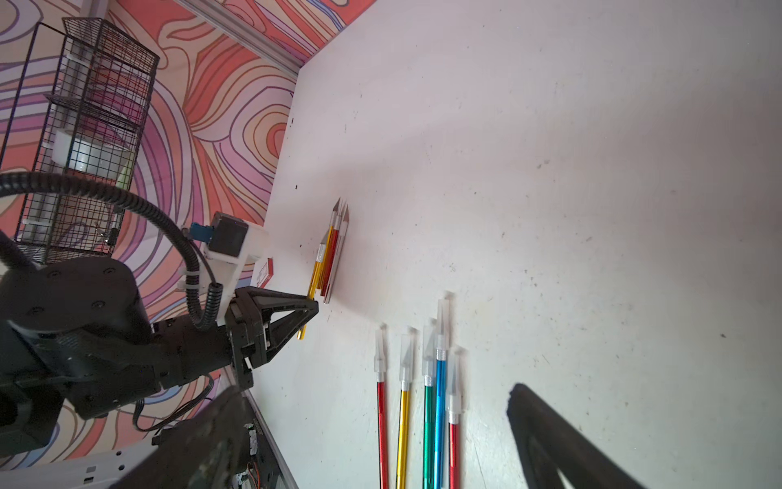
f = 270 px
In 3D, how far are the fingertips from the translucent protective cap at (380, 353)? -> 21.5 cm
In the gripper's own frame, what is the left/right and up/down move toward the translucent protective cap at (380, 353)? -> right 0.1 cm; down 14.7 cm
